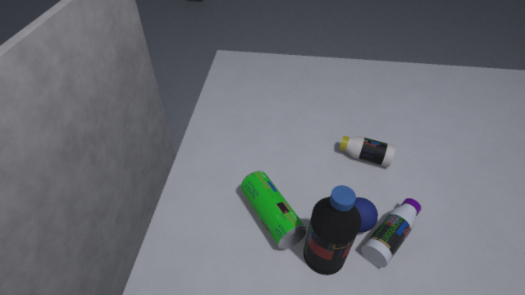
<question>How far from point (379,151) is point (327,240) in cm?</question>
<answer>26.8</answer>
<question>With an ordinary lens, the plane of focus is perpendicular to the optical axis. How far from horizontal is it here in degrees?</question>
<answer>44</answer>
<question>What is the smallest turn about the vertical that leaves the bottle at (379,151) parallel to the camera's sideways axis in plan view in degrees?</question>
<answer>22</answer>
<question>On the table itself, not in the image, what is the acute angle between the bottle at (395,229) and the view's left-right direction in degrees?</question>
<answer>46</answer>
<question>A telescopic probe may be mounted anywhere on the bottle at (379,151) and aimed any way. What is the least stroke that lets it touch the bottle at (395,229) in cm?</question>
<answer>8.2</answer>
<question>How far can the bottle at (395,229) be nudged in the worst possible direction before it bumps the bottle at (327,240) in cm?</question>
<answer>2.3</answer>
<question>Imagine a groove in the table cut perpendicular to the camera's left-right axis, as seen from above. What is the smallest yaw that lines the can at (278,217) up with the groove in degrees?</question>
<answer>31</answer>
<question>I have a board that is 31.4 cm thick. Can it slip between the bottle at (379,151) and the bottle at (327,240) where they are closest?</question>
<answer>no</answer>
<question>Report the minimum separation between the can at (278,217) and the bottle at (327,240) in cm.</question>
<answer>0.5</answer>
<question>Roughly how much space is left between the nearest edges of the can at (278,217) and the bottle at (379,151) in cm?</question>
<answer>16.8</answer>
